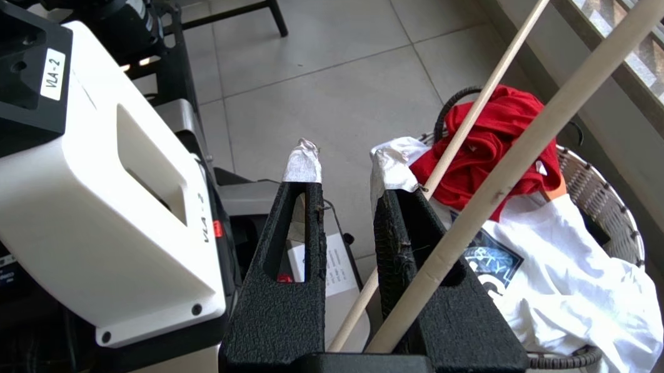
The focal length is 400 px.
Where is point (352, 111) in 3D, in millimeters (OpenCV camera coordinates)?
(58, -215, 1162)

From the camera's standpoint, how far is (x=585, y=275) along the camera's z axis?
537mm

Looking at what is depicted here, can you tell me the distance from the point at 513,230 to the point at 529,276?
2.59 inches

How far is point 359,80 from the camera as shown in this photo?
120.8 centimetres

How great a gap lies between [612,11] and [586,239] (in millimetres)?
548

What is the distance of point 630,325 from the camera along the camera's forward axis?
0.500 meters

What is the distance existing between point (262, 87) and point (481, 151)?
0.838 metres

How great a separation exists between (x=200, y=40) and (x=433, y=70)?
2.653 ft

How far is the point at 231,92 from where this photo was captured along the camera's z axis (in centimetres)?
126.3

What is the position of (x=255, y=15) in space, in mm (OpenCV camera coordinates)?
(-273, -608, 1416)

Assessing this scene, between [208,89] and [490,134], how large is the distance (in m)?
0.972

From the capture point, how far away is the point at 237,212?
770 mm

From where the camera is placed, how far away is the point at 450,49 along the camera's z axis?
1.208 m

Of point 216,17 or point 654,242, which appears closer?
point 654,242

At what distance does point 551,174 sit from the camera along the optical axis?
1.896 feet

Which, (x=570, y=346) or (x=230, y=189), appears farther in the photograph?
(x=230, y=189)

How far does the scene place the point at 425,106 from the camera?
113.1cm

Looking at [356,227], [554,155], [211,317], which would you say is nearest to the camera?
[211,317]

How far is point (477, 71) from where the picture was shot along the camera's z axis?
115.7cm

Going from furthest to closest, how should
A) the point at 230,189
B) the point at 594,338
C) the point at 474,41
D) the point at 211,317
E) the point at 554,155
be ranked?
the point at 474,41
the point at 230,189
the point at 554,155
the point at 594,338
the point at 211,317

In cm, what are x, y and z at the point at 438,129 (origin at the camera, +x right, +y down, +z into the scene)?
(18.1, -9.8, 70.5)

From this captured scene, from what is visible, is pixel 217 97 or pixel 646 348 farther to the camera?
pixel 217 97

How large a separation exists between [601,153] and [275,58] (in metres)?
0.933
